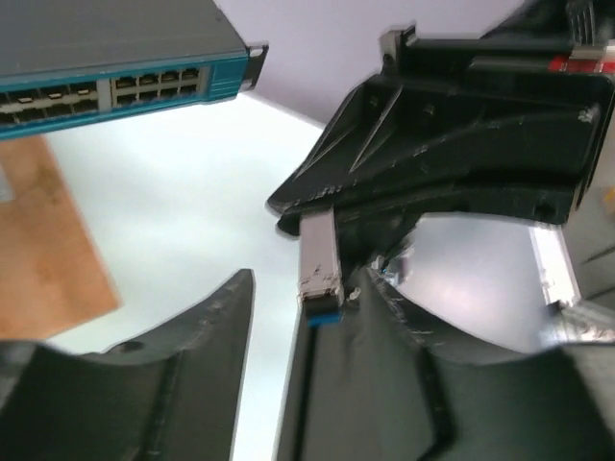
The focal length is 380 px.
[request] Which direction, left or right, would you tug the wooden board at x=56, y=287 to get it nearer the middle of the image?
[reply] right
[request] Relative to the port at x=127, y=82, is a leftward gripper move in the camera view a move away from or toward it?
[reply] toward
